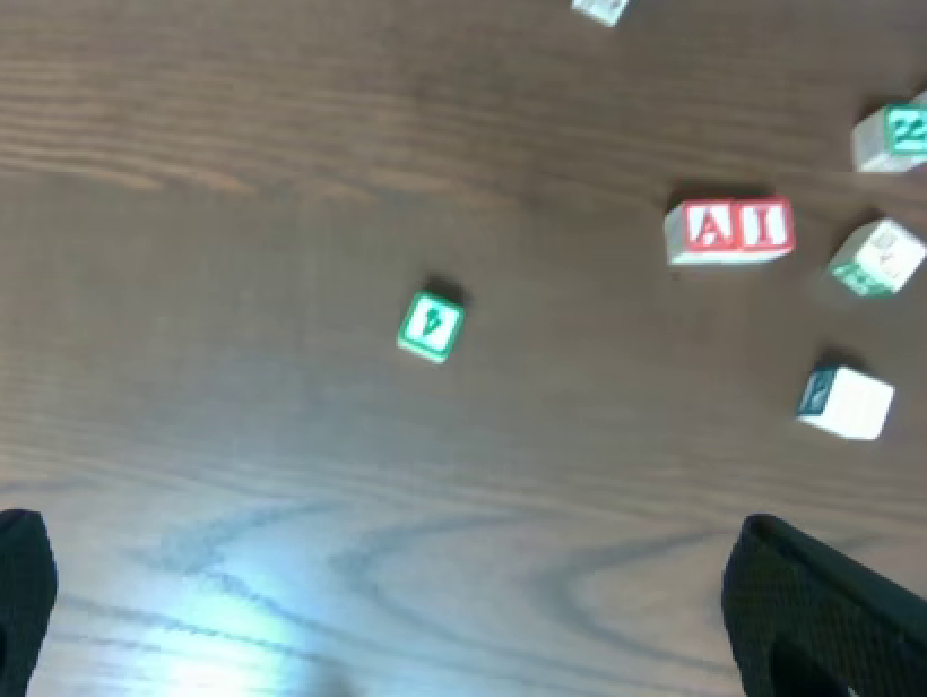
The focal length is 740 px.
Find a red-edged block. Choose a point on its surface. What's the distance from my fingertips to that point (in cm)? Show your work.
Where the fingertips would meet: at (374, 550), depth ≈ 9.5 cm
Red-edged block: at (722, 231), depth ≈ 40.8 cm
Ahead = object depth - fingertip depth = 40.8 - 9.5 = 31.3 cm
Right of the fingertips ≈ 19.1 cm
Down from the fingertips ≈ -6.6 cm
Total distance = sqrt(ahead^2 + right^2 + down^2) = sqrt(31.3^2 + 19.1^2 + (-6.6)^2) = 37.3 cm
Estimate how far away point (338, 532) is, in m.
0.419
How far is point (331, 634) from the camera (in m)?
0.410
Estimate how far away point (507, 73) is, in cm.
46.0
